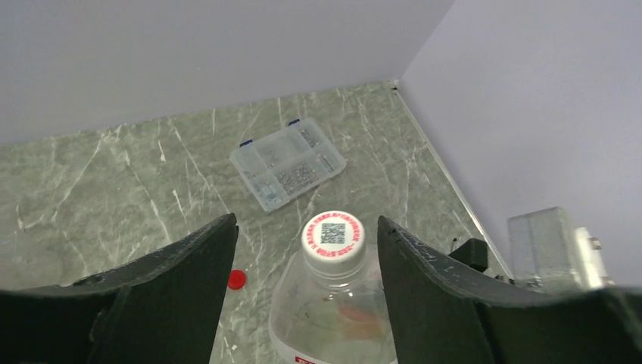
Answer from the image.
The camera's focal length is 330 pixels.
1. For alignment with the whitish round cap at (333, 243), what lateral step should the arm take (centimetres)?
1.2 to the right
